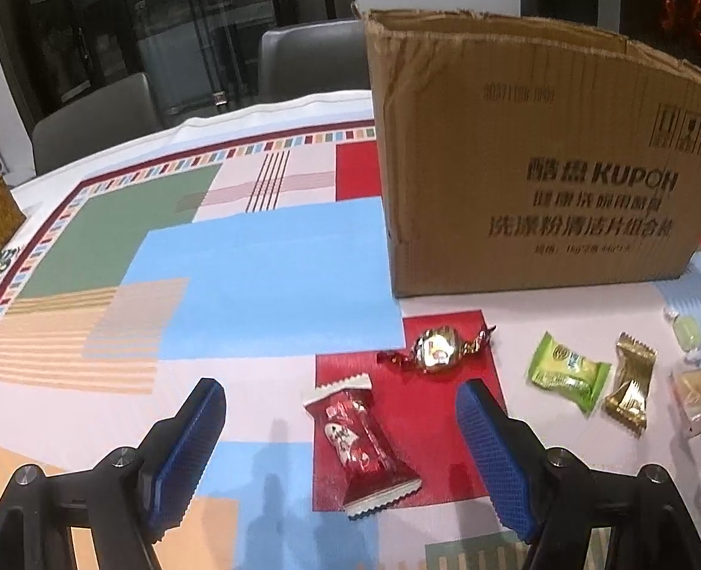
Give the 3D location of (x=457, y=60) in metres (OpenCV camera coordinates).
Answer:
(0.042, -0.086, 0.119)

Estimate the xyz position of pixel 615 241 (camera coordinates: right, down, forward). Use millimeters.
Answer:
(158, -26, 178)

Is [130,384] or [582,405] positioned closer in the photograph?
[582,405]

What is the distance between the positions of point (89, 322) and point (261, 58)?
2.421 ft

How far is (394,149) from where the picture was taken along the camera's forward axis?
0.152 meters

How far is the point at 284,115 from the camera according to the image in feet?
1.645

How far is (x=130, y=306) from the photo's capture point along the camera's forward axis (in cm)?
24.6

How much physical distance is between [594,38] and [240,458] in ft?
1.256

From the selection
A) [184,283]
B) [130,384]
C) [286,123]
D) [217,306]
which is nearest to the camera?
[130,384]

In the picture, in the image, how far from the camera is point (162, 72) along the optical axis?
1.200 m

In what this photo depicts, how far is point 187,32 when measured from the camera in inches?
42.70

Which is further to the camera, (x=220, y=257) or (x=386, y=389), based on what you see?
(x=220, y=257)

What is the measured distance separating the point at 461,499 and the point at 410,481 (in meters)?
0.026

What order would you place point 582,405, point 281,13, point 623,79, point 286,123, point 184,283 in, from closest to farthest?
point 623,79 → point 582,405 → point 184,283 → point 286,123 → point 281,13

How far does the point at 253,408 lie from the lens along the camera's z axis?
0.181m

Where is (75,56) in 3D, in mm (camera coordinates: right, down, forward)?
(-1448, -1218, 1269)

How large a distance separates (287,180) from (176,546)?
0.315 metres

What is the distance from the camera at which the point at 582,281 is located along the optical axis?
0.675 feet

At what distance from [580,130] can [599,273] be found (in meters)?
0.107

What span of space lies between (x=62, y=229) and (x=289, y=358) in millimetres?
391

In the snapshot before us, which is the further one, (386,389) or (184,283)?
(184,283)

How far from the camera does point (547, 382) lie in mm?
164

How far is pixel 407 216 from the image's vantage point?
17.7 cm
